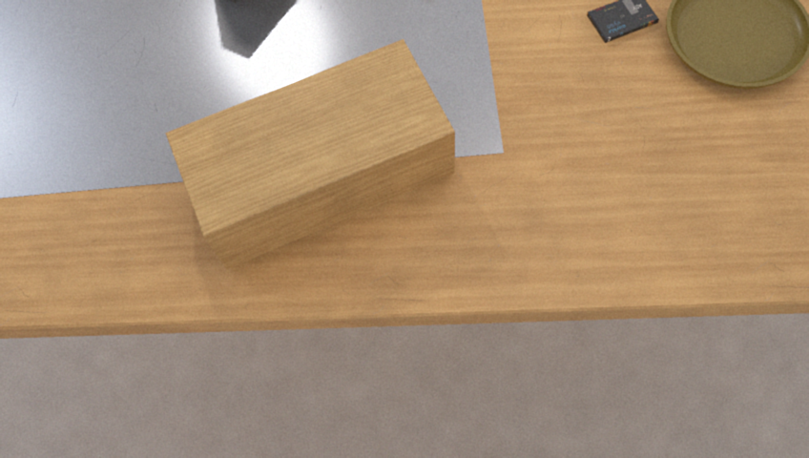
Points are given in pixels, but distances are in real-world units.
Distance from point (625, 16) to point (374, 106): 27.5 centimetres
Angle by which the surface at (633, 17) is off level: 0 deg
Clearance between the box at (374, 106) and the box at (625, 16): 18.7 centimetres
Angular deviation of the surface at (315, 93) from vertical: 90 deg
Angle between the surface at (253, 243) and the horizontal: 90 deg
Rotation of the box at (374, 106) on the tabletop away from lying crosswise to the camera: 24 deg
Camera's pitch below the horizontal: 65 deg
